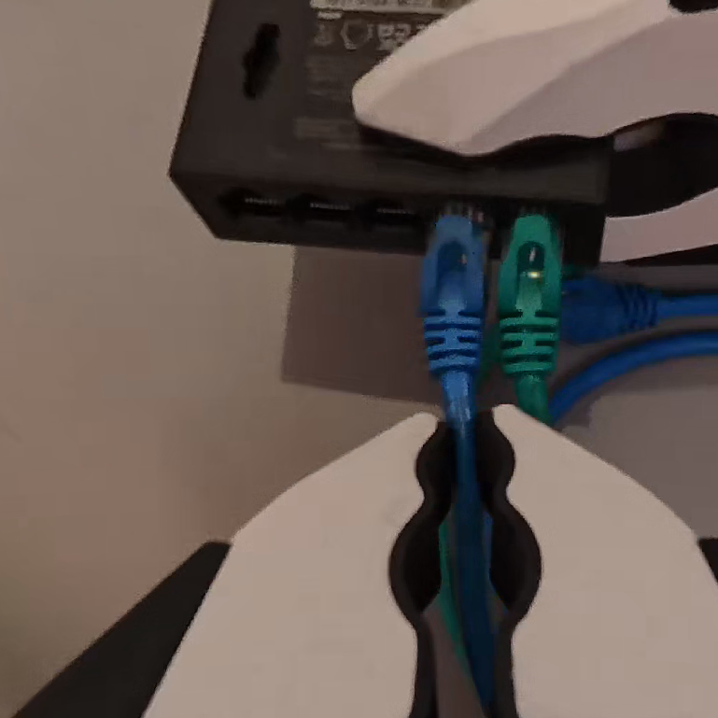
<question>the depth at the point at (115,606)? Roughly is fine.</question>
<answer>~21 centimetres</answer>
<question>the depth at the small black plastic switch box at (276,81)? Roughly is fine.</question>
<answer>~16 centimetres</answer>
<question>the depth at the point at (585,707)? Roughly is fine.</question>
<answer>~7 centimetres</answer>
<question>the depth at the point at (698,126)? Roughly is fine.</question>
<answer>~16 centimetres</answer>
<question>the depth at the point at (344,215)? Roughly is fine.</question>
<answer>~16 centimetres</answer>
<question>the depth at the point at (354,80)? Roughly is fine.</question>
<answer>~16 centimetres</answer>
